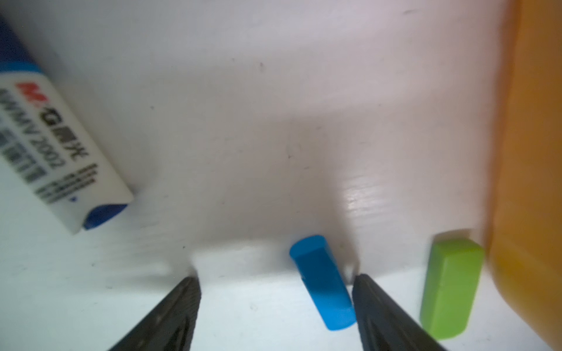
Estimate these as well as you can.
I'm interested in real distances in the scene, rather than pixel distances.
(1) Measure how far the point at x=96, y=80 and the point at x=409, y=165 are from each other.
Solution: 11.7cm
(2) Between the point at x=487, y=18 and the point at x=174, y=274, which is at greater depth?
Solution: The point at x=174, y=274
(3) Of the two, the point at x=409, y=165 and the point at x=333, y=340, which is closest to the camera?
Solution: The point at x=409, y=165
